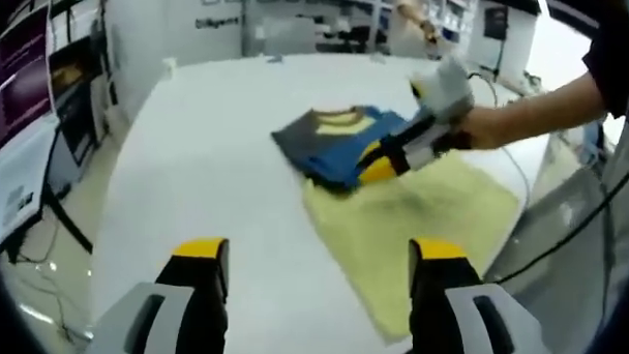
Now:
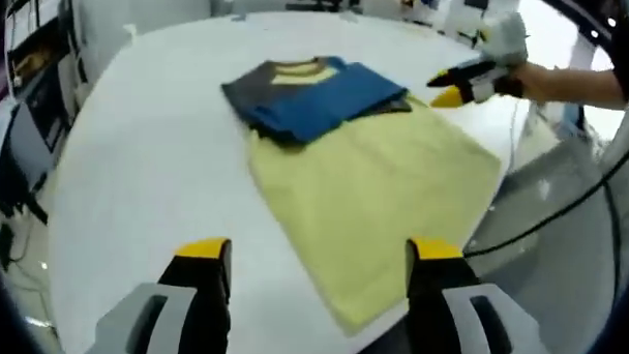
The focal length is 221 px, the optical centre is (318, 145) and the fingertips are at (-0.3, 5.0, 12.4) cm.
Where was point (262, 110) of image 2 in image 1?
[313, 160]
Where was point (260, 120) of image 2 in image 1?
[315, 170]
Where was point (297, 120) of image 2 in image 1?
[345, 170]
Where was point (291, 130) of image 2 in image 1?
[343, 181]
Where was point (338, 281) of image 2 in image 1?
[381, 300]
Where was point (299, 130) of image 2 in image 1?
[348, 179]
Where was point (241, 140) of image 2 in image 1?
[297, 187]
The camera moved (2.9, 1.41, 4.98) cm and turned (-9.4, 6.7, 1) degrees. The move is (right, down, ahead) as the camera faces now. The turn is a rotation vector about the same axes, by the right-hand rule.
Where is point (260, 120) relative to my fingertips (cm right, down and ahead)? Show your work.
Same point in image 1: (315, 170)
Lens distortion: small
Corrected for the turn = (315, 170) rotated by (9.4, -6.7, -1) degrees = (289, 134)
Disparity in x = 289 − 260 = 29 px
Pixels from centre = 289 − 318 = -29 px
Depth = (focal length × move right − pixels from centre × move ahead) ÷ disparity = (221 × 2.9 − (-29) × 4.98) ÷ 29 = (640.9 − (-144.42)) ÷ 29 = 785.32 ÷ 29 = 27.1 cm
Right of the camera ≈ -7.3 cm
Down from the camera ≈ -3.2 cm
From the fingertips = (right, down, depth) − fingertips = (-7.3, -3.2, 27.1) − (-0.3, 5.0, 12.4) = (-7.0, -8.2, 14.7) cm
If I closed now, would that point be between the fingertips? no
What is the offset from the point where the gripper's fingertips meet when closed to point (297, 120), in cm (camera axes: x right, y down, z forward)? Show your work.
Same point in image 1: (345, 170)
Lens distortion: small
Corrected for the turn = (345, 170) rotated by (9.4, -6.7, -1) degrees = (319, 133)
Disparity in x = 319 − 297 = 22 px
Pixels from centre = 319 − 318 = 1 px
Depth = (focal length × move right − pixels from centre × move ahead) ÷ disparity = (221 × 2.9 − 1 × 4.98) ÷ 22 = (640.9 − 4.98) ÷ 22 = 635.92 ÷ 22 = 28.9 cm
Right of the camera = (x − centre x) × depth ÷ focal length = (297 − 318) × 28.9 ÷ 221 = -2.7 cm
Down from the camera = (y − centre y) × depth ÷ focal length = (120 − 145) × 28.9 ÷ 221 = -3.3 cm
From the fingertips = (right, down, depth) − fingertips = (-2.7, -3.3, 28.9) − (-0.3, 5.0, 12.4) = (-2.4, -8.3, 16.5) cm
If I closed now, would that point be between the fingertips? no
